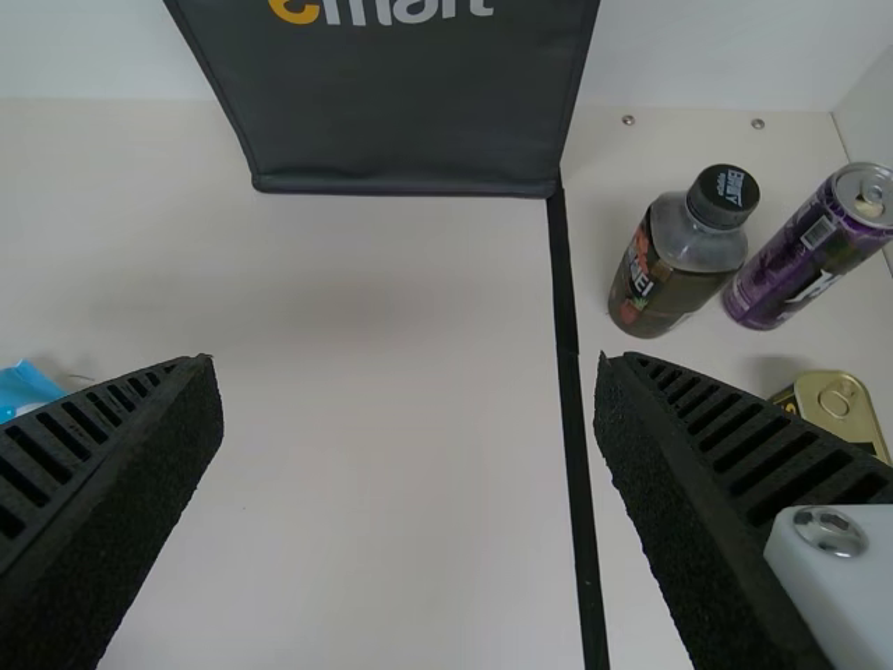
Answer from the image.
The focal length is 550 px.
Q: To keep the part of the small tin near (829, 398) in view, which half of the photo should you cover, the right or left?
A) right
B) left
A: B
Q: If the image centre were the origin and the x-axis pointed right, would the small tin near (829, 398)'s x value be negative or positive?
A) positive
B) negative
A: A
